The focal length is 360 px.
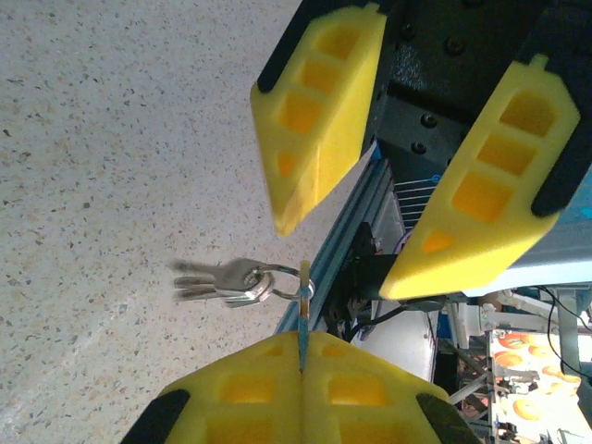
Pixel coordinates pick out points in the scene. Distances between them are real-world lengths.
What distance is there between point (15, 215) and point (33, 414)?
0.09 metres

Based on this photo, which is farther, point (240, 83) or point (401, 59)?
point (240, 83)

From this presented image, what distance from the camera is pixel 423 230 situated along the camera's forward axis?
0.274ft

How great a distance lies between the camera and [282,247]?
36.3 centimetres

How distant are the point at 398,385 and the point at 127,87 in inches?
9.08

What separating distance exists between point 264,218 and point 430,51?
24.0 centimetres

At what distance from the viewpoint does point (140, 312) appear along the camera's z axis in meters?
0.22

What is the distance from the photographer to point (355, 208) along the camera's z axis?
1.891 feet

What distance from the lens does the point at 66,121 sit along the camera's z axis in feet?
0.62

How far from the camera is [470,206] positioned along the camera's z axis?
86 mm

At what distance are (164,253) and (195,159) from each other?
0.08 meters

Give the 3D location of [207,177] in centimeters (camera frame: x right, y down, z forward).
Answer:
(-6.8, -3.4, 27.9)

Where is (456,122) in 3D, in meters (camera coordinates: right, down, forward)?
(0.059, -0.036, 0.131)

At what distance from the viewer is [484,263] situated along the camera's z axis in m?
0.08

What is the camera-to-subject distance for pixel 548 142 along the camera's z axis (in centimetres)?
8.2

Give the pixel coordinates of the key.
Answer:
[304, 300]

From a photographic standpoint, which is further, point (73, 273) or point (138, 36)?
point (138, 36)

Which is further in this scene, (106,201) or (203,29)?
(203,29)
